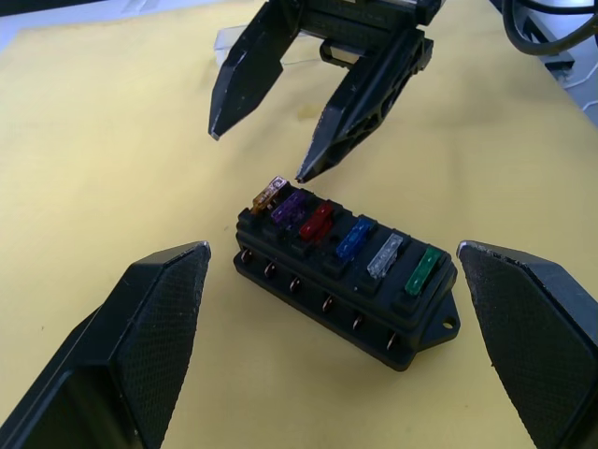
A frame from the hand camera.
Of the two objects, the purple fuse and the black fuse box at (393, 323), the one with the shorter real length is the purple fuse.
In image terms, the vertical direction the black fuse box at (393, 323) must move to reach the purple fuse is up.
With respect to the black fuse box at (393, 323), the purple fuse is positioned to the left in the frame.
